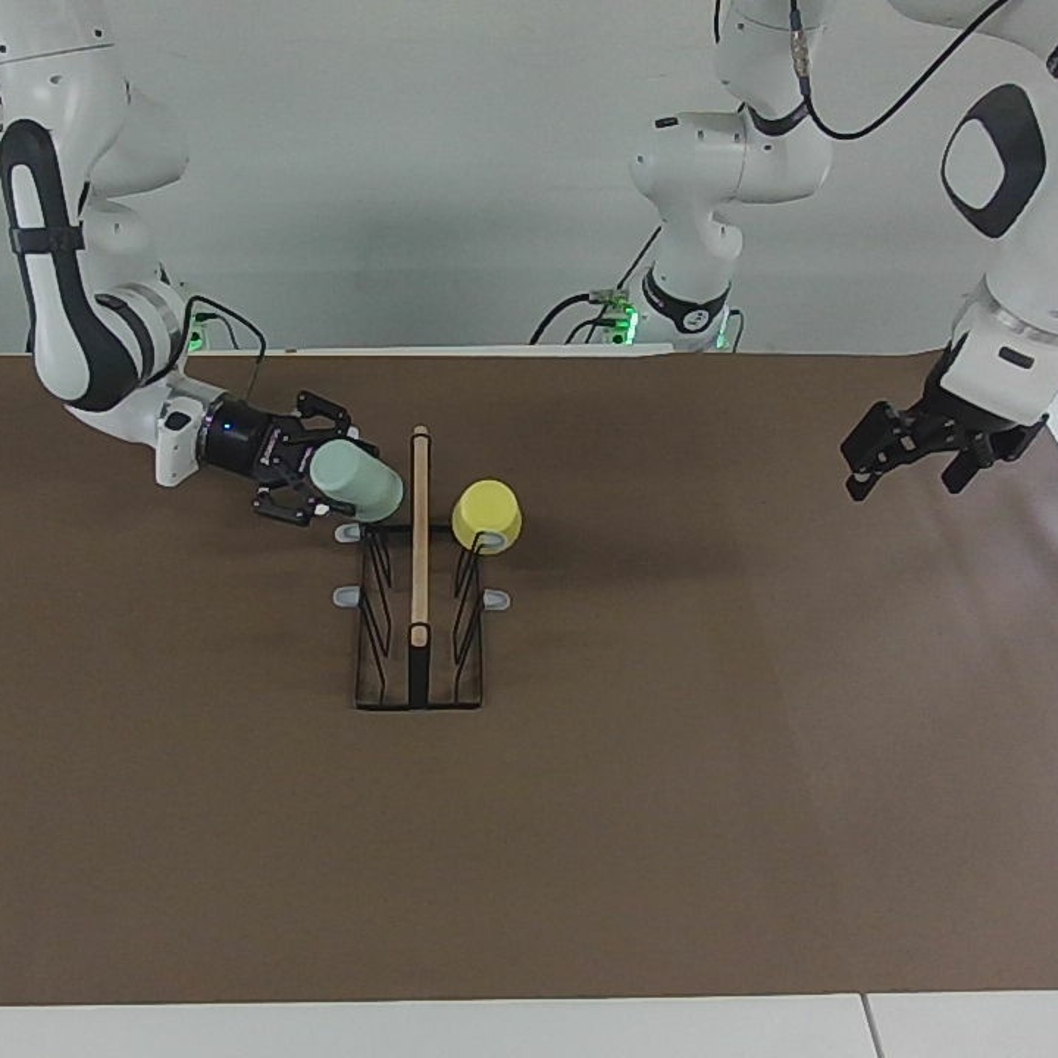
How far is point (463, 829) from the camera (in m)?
0.873
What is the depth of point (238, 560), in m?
1.047
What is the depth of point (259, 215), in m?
1.766
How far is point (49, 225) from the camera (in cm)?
79.2
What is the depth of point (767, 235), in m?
1.856
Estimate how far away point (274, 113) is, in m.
1.602
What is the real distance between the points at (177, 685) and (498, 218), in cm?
123.4
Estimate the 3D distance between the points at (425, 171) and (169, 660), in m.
1.137
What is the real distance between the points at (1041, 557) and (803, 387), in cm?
34.8
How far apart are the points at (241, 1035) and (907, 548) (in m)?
0.893
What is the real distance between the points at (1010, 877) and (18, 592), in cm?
105.6
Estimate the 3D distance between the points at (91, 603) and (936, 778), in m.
0.910
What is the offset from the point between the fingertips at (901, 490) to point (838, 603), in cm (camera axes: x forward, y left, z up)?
23.1, -5.3, -11.8
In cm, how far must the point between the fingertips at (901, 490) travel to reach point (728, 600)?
27.0
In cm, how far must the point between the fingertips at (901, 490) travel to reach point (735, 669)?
27.4
